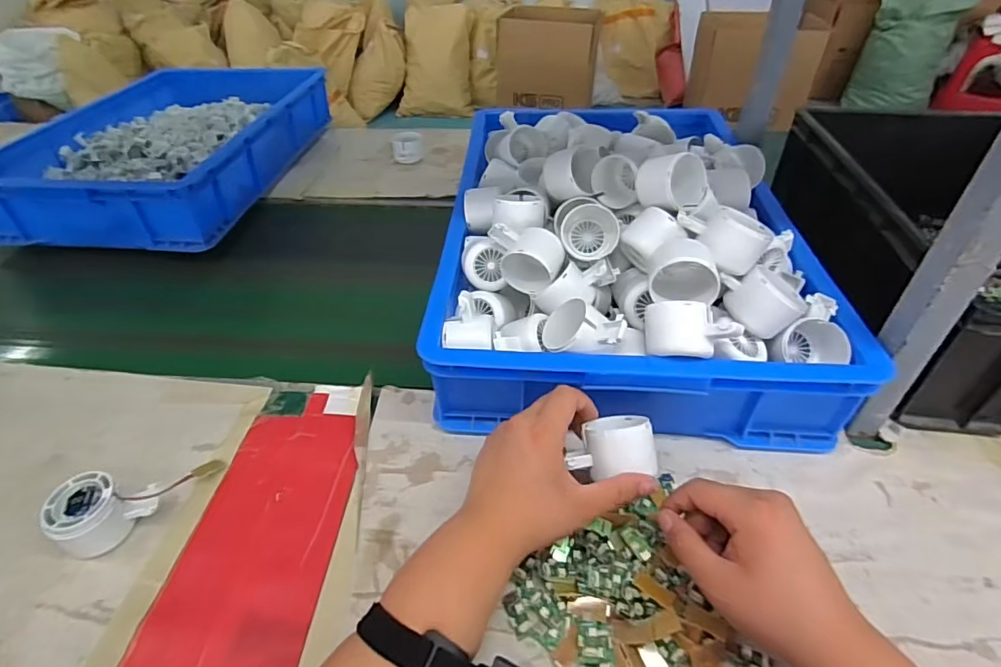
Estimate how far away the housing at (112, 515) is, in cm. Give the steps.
Endpoints: (82, 559), (219, 459)
True size ~ 15.8 cm
Size in the image = sqrt((219 - 82)**2 + (559 - 459)**2) = 170 px
Focal length ~ 520 px
Depth = focal length * true size / size in the image = 520 * 15.8 / 170 = 48.3 cm
